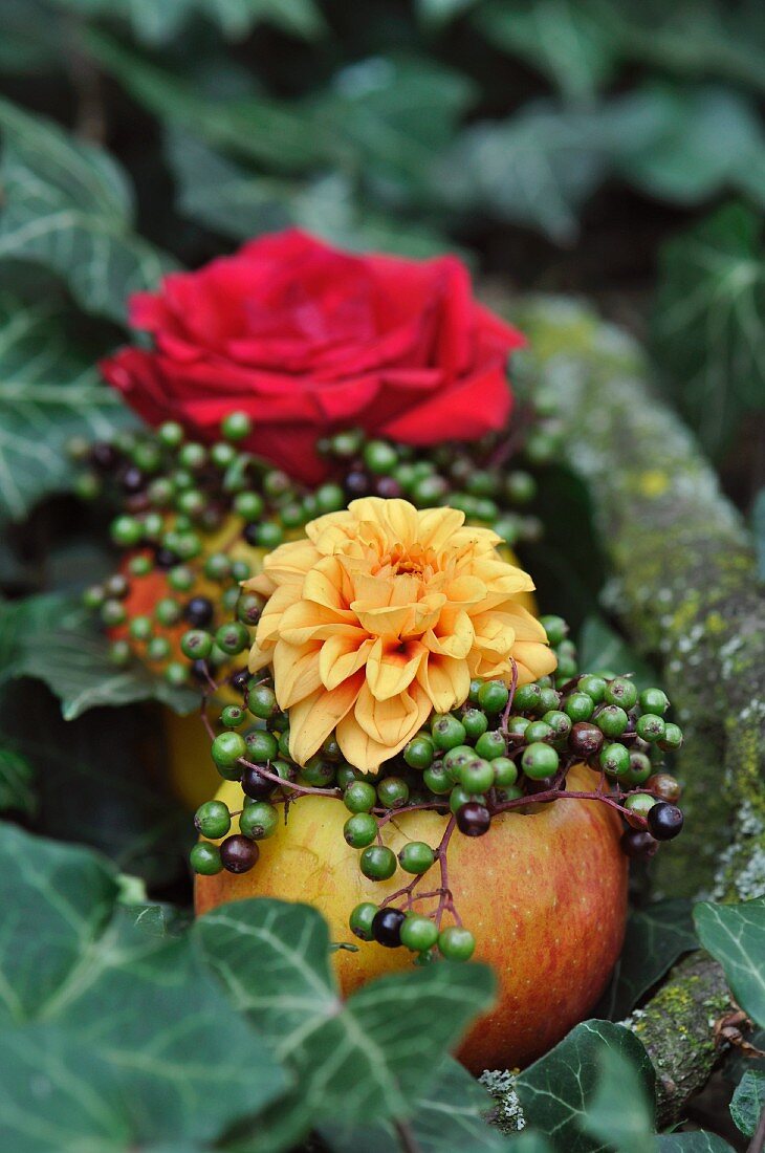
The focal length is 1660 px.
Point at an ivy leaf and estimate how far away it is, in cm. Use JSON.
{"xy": [331, 1026], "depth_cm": 25.2}
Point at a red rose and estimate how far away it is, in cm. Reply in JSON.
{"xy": [320, 350], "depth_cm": 35.9}
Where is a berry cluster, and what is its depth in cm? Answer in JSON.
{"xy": [444, 780], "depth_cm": 28.5}
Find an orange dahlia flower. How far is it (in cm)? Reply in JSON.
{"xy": [390, 624], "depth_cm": 28.9}
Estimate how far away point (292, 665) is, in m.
0.293
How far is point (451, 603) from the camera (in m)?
0.292
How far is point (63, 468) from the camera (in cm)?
40.4
